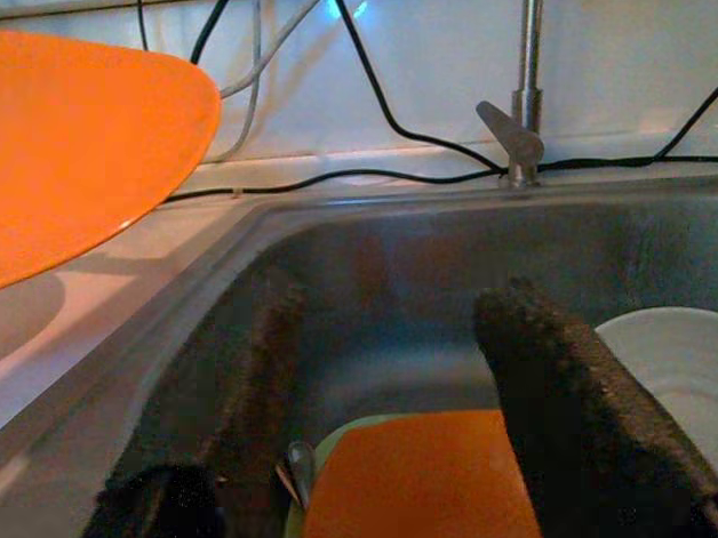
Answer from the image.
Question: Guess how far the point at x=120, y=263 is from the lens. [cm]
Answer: 35.1

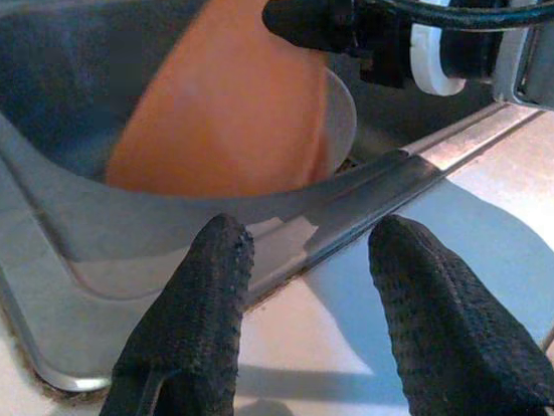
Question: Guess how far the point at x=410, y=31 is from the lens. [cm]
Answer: 17.1

